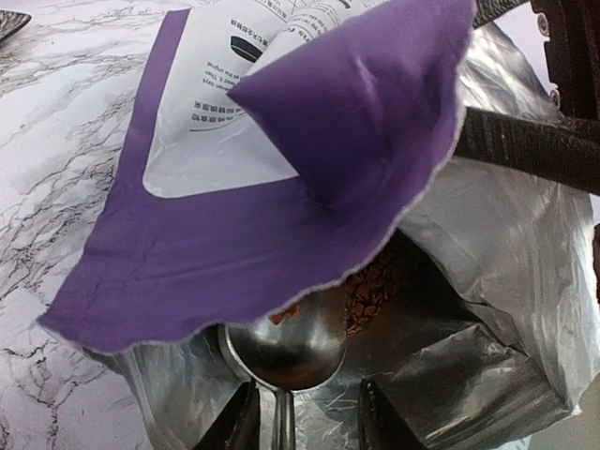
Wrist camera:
the surface at (337, 394) observed depth: 146 millimeters.
the surface at (302, 15) z-depth: 80 millimeters.
the surface at (488, 185) distance from viewpoint: 71 millimeters.
the surface at (53, 145) vs the surface at (314, 375) farther: The surface at (53, 145).
the surface at (385, 24) camera depth: 42 millimeters.
